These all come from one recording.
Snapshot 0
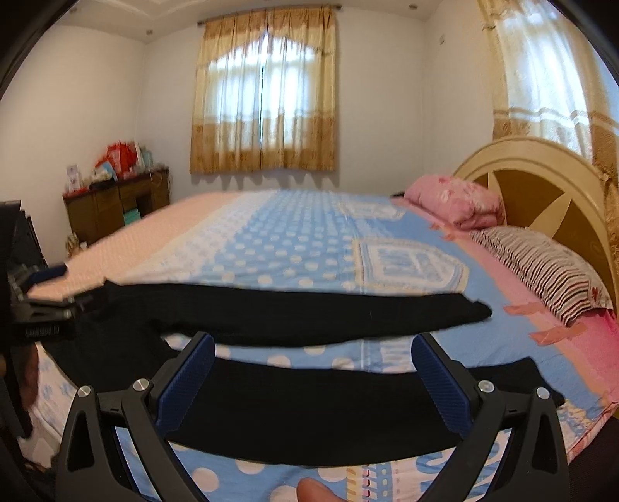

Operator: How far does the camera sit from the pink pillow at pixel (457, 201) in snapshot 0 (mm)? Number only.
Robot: 953
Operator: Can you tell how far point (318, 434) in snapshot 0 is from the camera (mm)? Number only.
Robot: 202
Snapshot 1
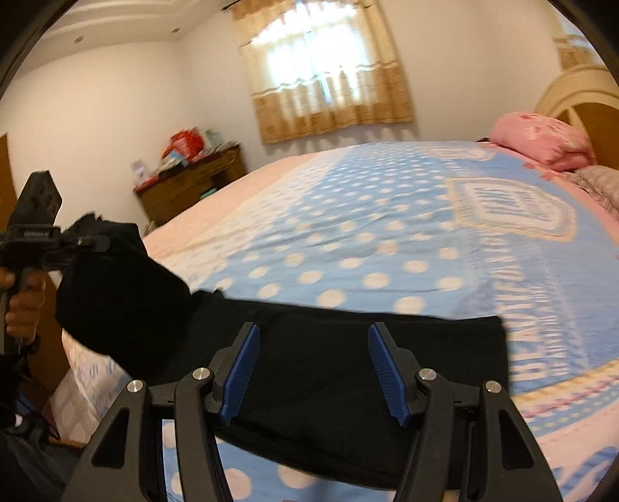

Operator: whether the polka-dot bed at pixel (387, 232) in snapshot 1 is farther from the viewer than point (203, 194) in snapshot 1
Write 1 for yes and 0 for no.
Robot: 0
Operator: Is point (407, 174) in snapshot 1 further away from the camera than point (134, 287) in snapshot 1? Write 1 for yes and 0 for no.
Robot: 1
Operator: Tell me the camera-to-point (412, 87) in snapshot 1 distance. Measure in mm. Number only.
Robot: 1529
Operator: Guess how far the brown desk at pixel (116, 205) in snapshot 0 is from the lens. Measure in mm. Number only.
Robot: 1518
